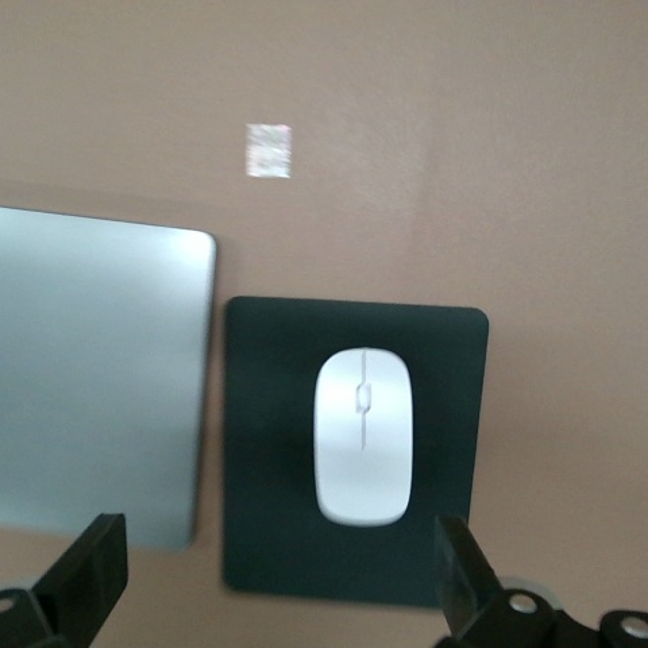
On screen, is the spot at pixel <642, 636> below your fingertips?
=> yes
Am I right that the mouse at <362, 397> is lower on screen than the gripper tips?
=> no
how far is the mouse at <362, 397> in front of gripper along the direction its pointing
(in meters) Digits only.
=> 0.153
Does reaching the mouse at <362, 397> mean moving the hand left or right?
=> right
